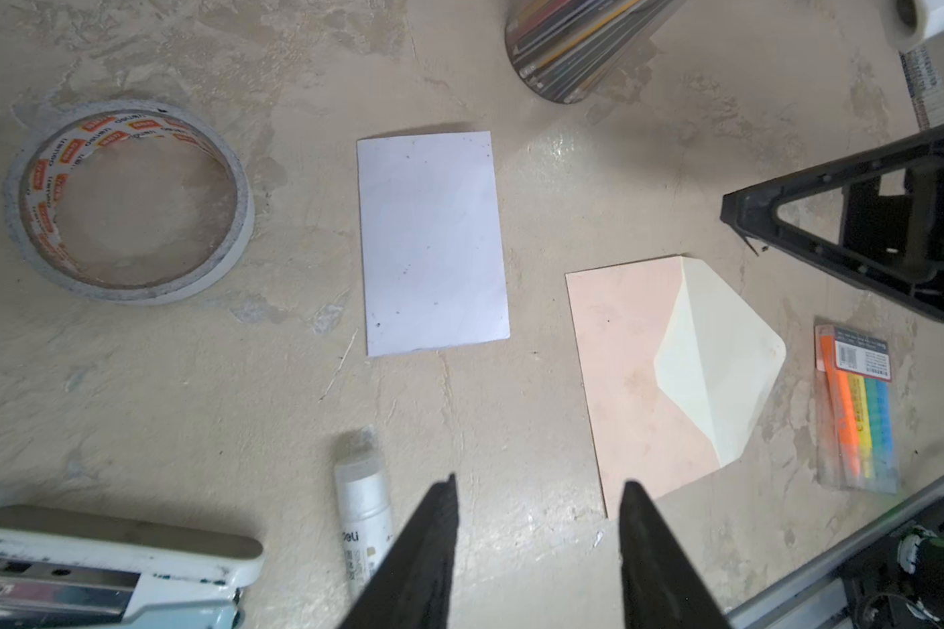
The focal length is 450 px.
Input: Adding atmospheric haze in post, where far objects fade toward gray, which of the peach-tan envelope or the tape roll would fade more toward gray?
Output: The peach-tan envelope
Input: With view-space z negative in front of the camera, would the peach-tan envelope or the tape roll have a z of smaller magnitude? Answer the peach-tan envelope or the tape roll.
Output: The tape roll
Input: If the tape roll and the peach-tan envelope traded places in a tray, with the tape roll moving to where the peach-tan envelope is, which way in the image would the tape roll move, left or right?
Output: Right
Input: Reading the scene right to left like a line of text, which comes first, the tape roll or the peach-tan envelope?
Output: The peach-tan envelope
